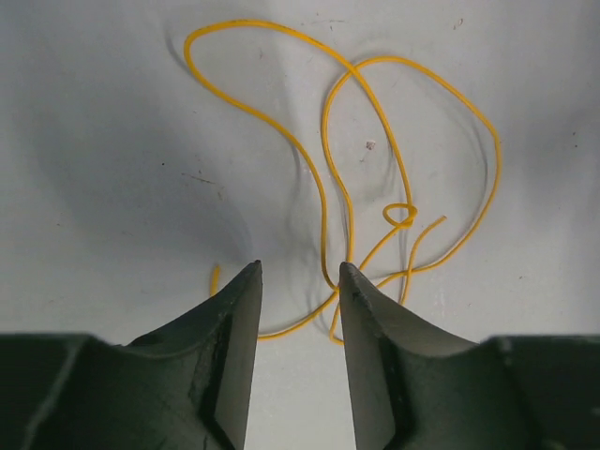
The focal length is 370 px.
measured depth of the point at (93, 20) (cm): 10.8
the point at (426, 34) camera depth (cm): 14.7
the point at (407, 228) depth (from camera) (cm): 17.9
